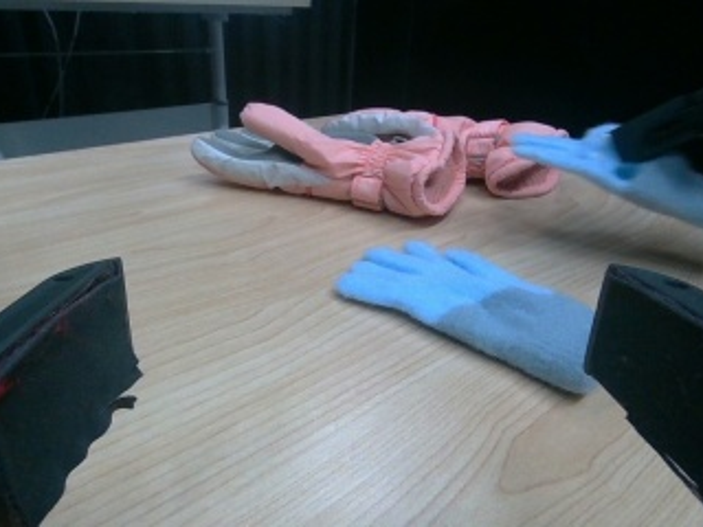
From the viewpoint, the spot at column 139, row 187 is farther than the spot at column 376, row 288 by approximately 12.7 centimetres.
From the viewpoint, the spot at column 308, row 178 is farther than the flat blue glove at column 473, row 315 by approximately 13.0 centimetres.
From the viewpoint, the spot at column 143, row 260 is farther than the spot at column 56, row 304 by approximately 19.9 centimetres.
From the viewpoint, the spot at column 159, row 477 is farther than the spot at column 106, row 317 by approximately 6.7 centimetres.
distance from the spot at column 139, row 187 to the flat blue glove at column 473, row 315 is roughly 28.1 centimetres
The vector from the spot at column 143, row 260 to the spot at column 56, row 304 has a length of 21.3 centimetres.
The vector from the spot at column 106, row 317 to the spot at column 376, row 288 has a length of 17.1 centimetres.
